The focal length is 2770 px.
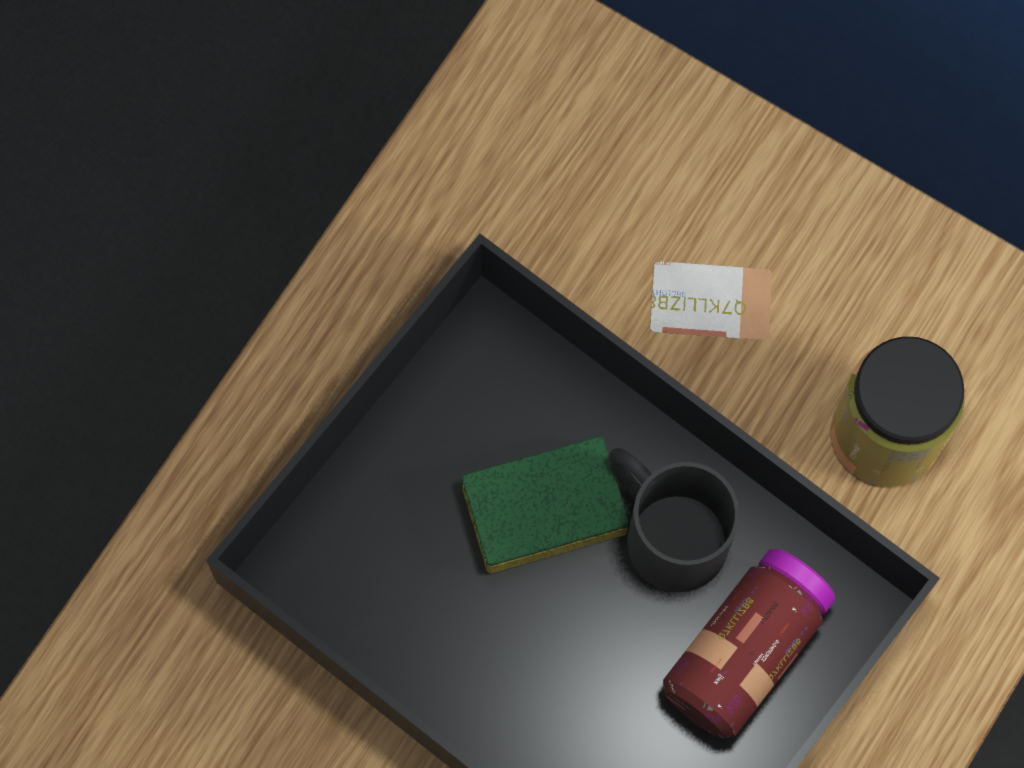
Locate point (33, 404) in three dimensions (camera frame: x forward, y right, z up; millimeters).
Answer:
(2689, -464, -20)

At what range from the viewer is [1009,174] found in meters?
2.36

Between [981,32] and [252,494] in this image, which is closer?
[252,494]

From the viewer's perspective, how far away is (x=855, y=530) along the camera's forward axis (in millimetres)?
1911

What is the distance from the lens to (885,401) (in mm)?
1871

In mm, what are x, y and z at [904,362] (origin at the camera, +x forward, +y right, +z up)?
(1879, 266, 15)

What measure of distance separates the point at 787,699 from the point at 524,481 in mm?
239

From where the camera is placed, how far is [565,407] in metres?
2.00

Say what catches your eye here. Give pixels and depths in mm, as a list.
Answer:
- mug (677, 521): 1967 mm
- sponge (545, 504): 1943 mm

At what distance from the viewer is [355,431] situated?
198.9cm

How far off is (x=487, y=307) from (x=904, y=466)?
32.4 cm

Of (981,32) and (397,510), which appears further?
(981,32)

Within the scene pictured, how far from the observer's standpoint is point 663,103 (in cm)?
206.3

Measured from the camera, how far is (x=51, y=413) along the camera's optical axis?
2.69 m

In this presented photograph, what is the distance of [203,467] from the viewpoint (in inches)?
78.09

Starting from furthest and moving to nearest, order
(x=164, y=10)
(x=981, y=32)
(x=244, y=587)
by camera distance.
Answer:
(x=164, y=10)
(x=981, y=32)
(x=244, y=587)

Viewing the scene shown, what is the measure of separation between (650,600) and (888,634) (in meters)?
0.18

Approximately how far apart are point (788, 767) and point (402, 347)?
0.40m
